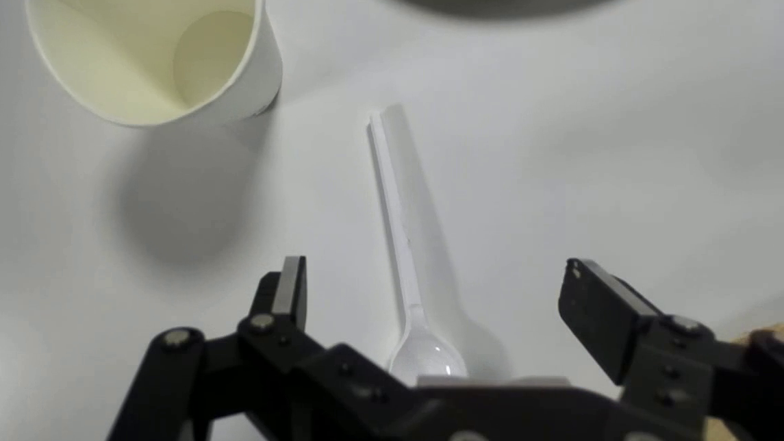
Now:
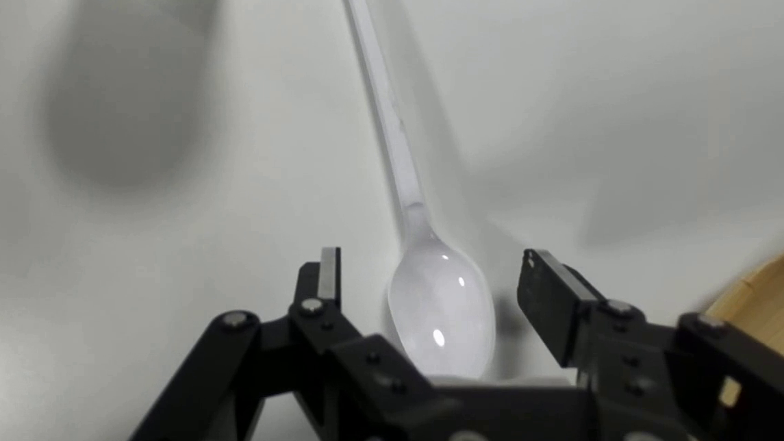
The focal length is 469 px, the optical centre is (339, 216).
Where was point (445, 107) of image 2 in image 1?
[444, 228]
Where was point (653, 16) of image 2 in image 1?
[606, 177]
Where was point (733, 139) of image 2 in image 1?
[661, 275]
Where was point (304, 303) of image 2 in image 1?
on the gripper
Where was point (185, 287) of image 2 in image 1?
hidden
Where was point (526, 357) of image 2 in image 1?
hidden
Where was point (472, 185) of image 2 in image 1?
[461, 292]
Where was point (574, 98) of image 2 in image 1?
[544, 232]
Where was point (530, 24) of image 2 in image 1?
[514, 173]
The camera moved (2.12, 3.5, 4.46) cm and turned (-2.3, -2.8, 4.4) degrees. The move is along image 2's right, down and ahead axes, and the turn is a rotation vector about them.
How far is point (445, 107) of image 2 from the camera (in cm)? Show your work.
Match in image 1: (444, 228)
Lens distortion: small
With the camera's turn undone = (444, 228) rotated by (2.3, 2.8, -4.4) degrees = (468, 200)
Disparity in y = 200 - 107 = 93 px
Pixels from centre = 200 - 216 = -16 px
Depth = (focal length * move down - pixels from centre * move ahead) / disparity = (469 * 3.5 - (-16) * 4.46) / 93 = (1641.5 - (-71.36)) / 93 = 1712.86 / 93 = 18.4 cm
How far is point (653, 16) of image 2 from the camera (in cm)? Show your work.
Match in image 1: (606, 177)
Lens distortion: small
With the camera's turn undone = (606, 177) rotated by (2.3, 2.8, -4.4) degrees = (634, 135)
Disparity in y = 135 - 16 = 119 px
Pixels from centre = 135 - 216 = -81 px
Depth = (focal length * move down - pixels from centre * move ahead) / disparity = (469 * 3.5 - (-81) * 4.46) / 119 = (1641.5 - (-361.26)) / 119 = 2002.76 / 119 = 16.8 cm
